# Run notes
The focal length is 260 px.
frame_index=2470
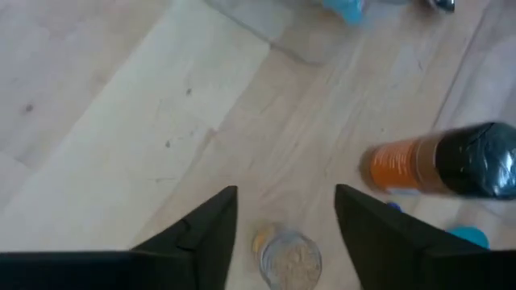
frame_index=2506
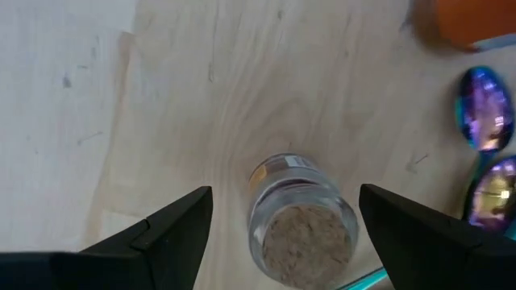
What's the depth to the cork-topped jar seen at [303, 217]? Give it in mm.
~83 mm
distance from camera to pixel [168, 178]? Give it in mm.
~133 mm
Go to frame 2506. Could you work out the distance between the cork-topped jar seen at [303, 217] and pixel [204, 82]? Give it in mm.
~78 mm
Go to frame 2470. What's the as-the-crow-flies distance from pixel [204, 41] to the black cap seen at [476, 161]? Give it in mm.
~207 mm
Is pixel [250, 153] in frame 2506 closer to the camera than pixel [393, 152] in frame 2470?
Yes
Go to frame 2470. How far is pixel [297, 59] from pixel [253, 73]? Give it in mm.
~44 mm
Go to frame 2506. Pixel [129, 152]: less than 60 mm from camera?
No
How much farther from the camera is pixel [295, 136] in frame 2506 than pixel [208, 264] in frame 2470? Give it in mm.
63 mm
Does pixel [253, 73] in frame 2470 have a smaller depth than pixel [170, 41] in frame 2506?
No
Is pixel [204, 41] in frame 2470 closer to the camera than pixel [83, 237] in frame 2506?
No
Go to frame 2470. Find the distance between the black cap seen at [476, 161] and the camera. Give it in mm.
~136 mm
